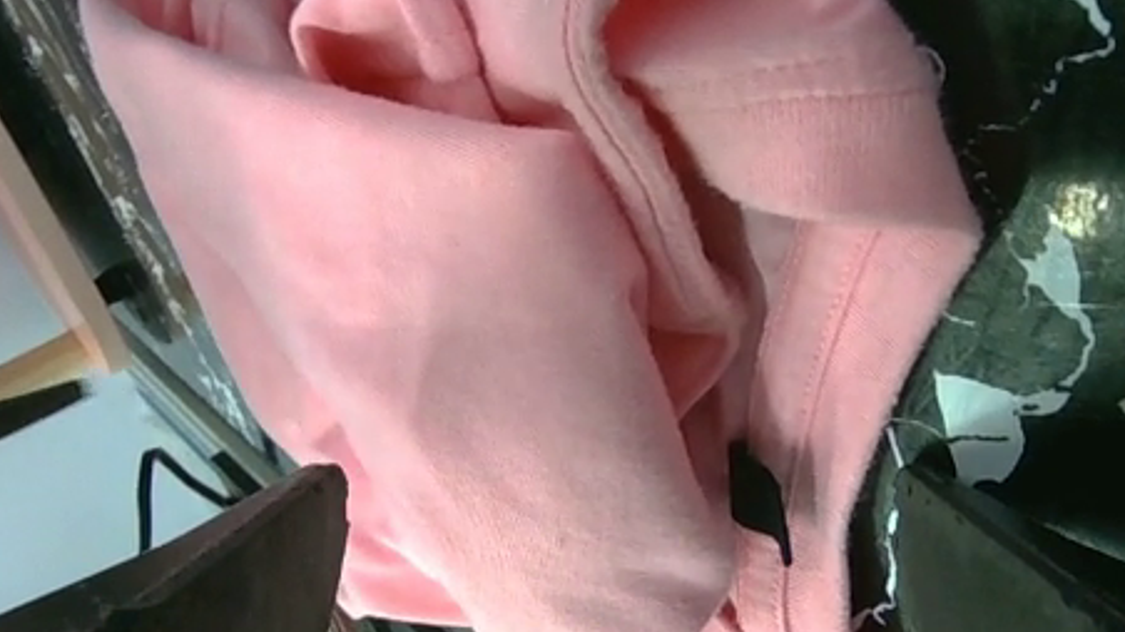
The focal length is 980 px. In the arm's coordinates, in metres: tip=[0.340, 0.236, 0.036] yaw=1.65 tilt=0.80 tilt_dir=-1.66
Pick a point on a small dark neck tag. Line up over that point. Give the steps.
Small dark neck tag: at (755, 491)
Spot straight below the gripper: (618, 485)
Error right in the image ≈ 0.011 m
Error up in the image ≈ -0.009 m
Image right, in the arm's axes = (cos(yaw), sin(yaw)) = (cos(1.65), sin(1.65)) = (-0.079, 0.997)
Image up, in the arm's axes = (-sin(yaw), cos(yaw)) = (-0.997, -0.079)
Move = error right × image right + error up × image up = 0.011 × (-0.079, 0.997) + (-0.009) × (-0.997, -0.079) = (0.008, 0.012) m
Target = tip + move = (0.340, 0.236) + (0.008, 0.012) = (0.348, 0.248) m
Distance to move = √(0.008² + 0.012²) = 0.014 m
Lined up to begin with (within 0.02 m)? 0.014 < 0.02, so yes
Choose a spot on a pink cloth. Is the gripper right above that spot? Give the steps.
Pink cloth: at (566, 210)
Spot straight below the gripper: (618, 485)
Error right in the image ≈ -0.010 m
Error up in the image ≈ 0.045 m
Image right, in the arm's axes = (cos(yaw), sin(yaw)) = (cos(1.65), sin(1.65)) = (-0.079, 0.997)
Image up, in the arm's axes = (-sin(yaw), cos(yaw)) = (-0.997, -0.079)
Move = error right × image right + error up × image up = -0.010 × (-0.079, 0.997) + 0.045 × (-0.997, -0.079) = (-0.044, -0.014) m
Target = tip + move = (0.340, 0.236) + (-0.044, -0.014) = (0.296, 0.222) m
Distance to move = √((-0.044)² + (-0.014)²) = 0.046 m
Lined up (within 0.02 m)? 0.046 ≥ 0.02, so no
